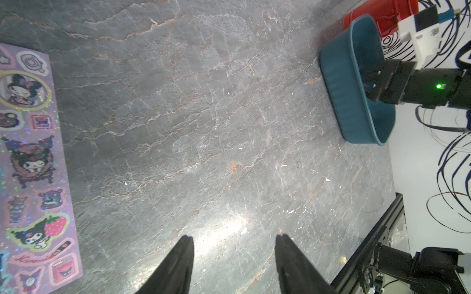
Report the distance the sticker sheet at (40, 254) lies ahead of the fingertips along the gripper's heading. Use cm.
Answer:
1.3
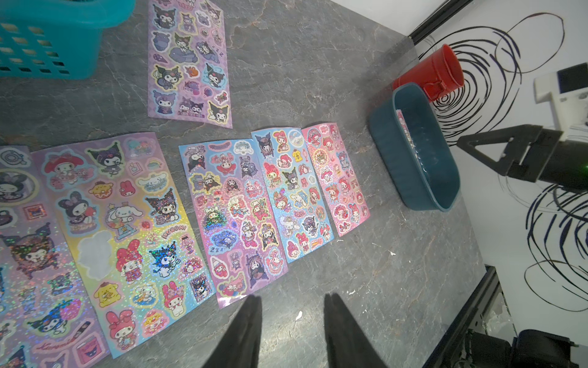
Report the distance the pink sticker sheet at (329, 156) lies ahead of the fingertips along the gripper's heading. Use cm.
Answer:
25.9
